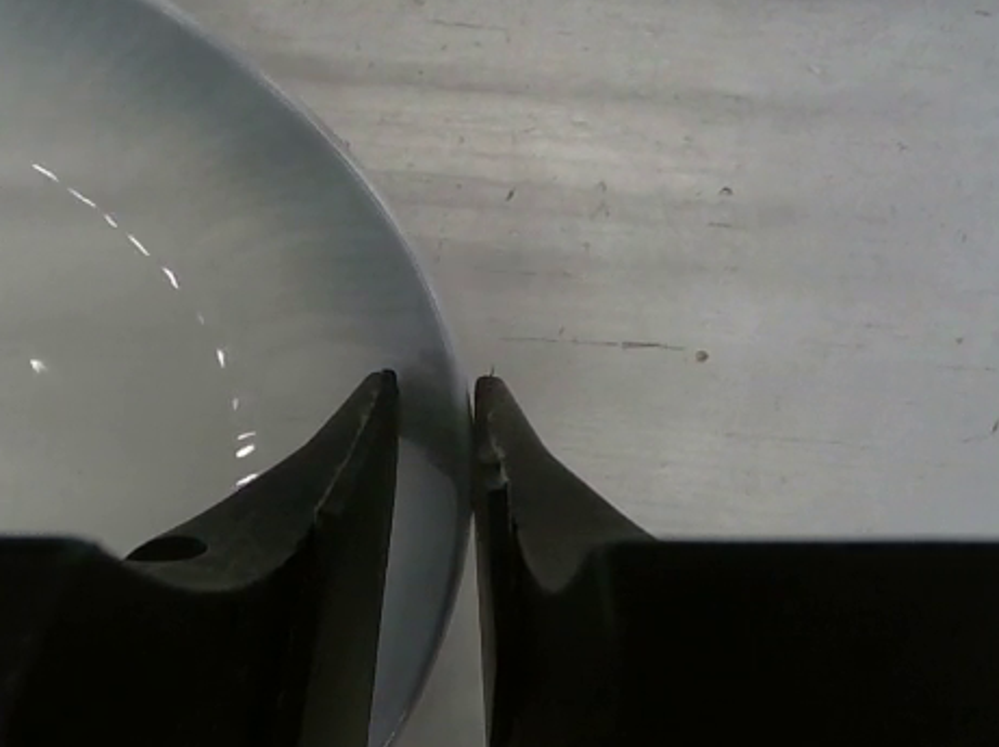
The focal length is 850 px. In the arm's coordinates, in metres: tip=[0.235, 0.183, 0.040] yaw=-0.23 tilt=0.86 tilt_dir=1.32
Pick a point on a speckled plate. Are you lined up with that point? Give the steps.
Speckled plate: at (89, 278)
Going straight down, the gripper lands at: (439, 383)
Offset right in the image ~ -0.069 m
Offset up in the image ~ 0.020 m
Image right, in the arm's axes = (cos(yaw), sin(yaw)) = (cos(-0.23), sin(-0.23)) = (0.974, -0.228)
Image up, in the arm's axes = (-sin(yaw), cos(yaw)) = (0.228, 0.974)
Move = offset right * image right + offset up * image up = -0.069 * (0.974, -0.228) + 0.020 * (0.228, 0.974) = (-0.063, 0.035) m
Target = tip + move = (0.235, 0.183) + (-0.063, 0.035) = (0.172, 0.218) m
Distance to move = sqrt((-0.063)**2 + 0.035**2) = 0.072 m
Lined up (within 0.02 m)? 0.072 >= 0.02, so no
